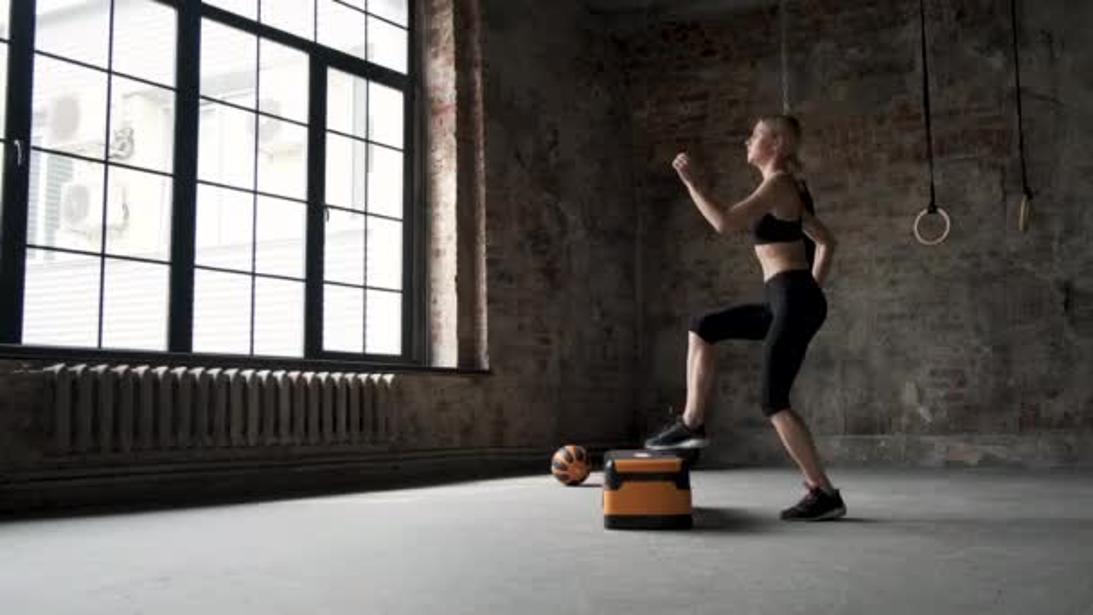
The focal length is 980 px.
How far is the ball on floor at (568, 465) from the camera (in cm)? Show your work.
Opposite edges: (570, 444), (570, 486)
Real span ≈ 25.9 cm
Span in the image = 486 − 444 = 42 px
Depth = focal length × real span / span in the image = 980 × 25.9 / 42 = 604.3 cm
